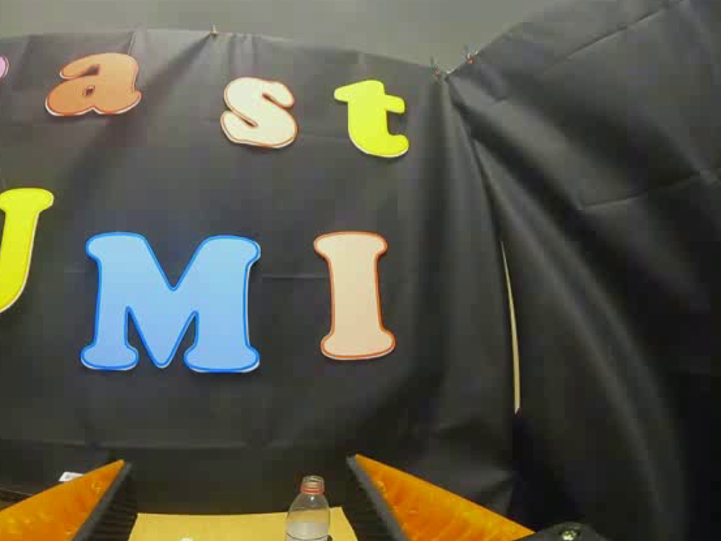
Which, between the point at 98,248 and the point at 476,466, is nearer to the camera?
the point at 98,248

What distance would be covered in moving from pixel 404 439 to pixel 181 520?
1.680 feet

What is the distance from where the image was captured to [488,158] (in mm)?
1177

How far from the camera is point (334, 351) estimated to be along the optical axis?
2.808ft

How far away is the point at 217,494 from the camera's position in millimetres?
670

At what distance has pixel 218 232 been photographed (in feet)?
2.739

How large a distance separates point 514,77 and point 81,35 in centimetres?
134.1

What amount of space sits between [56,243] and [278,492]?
73.9 centimetres

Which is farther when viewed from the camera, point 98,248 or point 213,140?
point 213,140

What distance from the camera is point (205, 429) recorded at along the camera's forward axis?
69.8cm

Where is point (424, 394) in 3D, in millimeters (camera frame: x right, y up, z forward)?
(160, -315, 927)

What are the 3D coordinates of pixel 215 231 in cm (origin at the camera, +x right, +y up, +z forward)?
(-29.8, 9.5, 83.4)

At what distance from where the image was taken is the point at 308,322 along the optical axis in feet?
2.800

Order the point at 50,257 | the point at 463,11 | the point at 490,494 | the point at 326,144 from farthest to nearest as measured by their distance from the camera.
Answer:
the point at 463,11
the point at 326,144
the point at 490,494
the point at 50,257

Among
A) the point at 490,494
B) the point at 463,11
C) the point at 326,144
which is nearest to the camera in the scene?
the point at 490,494

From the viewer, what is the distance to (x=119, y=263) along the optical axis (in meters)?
0.714

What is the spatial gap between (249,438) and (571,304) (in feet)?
2.519

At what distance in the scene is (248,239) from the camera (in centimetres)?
85.9

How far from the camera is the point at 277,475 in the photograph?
0.729 meters

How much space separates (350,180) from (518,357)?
0.651 metres

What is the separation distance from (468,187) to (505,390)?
614mm

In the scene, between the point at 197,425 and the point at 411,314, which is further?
the point at 411,314

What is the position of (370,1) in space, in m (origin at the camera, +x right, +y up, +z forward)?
(0.191, 1.595, 1.805)
